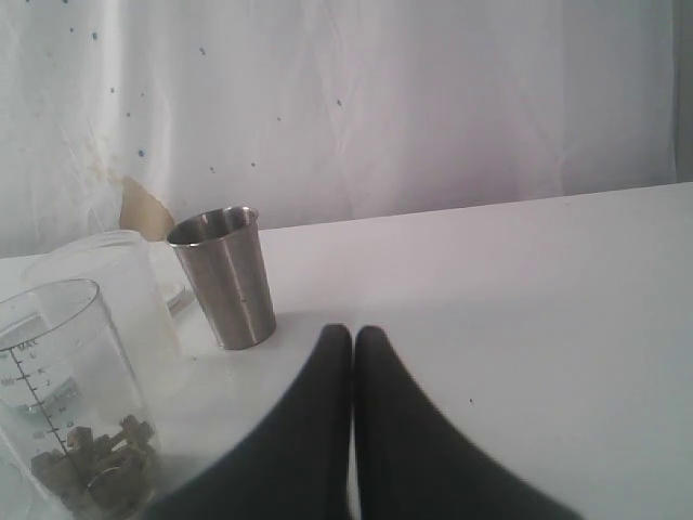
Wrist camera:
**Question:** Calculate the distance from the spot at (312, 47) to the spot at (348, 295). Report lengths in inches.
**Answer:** 14.3 inches.

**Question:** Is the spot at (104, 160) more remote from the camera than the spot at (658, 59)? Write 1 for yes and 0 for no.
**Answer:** 1

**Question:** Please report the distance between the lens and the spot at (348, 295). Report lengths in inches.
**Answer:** 23.1 inches.

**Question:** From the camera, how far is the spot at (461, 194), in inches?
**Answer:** 31.2 inches.

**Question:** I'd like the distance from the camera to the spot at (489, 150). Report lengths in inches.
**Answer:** 29.7 inches.

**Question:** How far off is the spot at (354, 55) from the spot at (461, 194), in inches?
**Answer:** 9.9 inches.

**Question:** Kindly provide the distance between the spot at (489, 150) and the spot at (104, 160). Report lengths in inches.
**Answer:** 24.3 inches.

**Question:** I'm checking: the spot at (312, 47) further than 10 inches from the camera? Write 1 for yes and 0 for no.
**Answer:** 1

